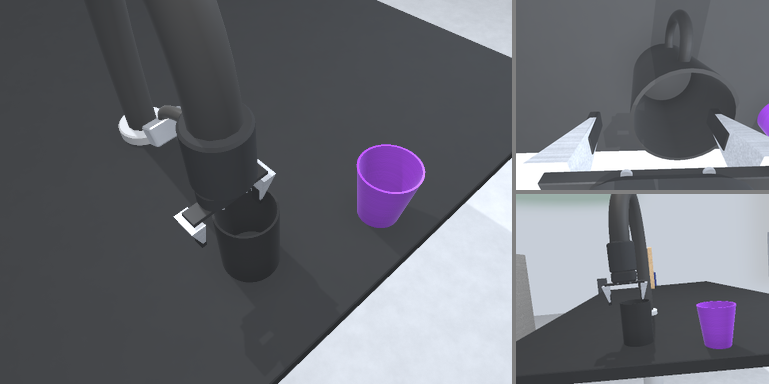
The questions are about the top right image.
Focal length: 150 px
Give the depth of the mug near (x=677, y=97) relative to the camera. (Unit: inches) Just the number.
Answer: 9.1
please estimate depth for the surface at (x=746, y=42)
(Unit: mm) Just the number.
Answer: 207
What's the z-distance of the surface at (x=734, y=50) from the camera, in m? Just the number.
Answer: 0.211
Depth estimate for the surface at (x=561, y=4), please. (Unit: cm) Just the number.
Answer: 18.2
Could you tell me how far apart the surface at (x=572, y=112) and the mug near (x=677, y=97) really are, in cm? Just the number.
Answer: 16.8
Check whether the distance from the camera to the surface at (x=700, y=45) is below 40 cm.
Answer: yes
